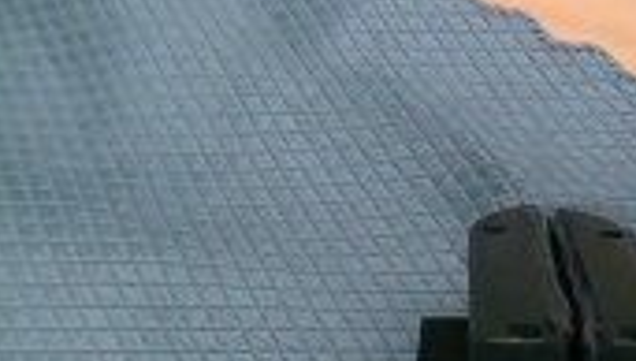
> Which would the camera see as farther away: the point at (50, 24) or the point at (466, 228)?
The point at (50, 24)
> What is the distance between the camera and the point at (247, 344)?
113 mm
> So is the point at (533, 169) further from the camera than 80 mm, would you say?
Yes
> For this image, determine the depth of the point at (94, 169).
131 mm
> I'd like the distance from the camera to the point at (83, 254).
124 mm
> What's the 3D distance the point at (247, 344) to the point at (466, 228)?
35 mm
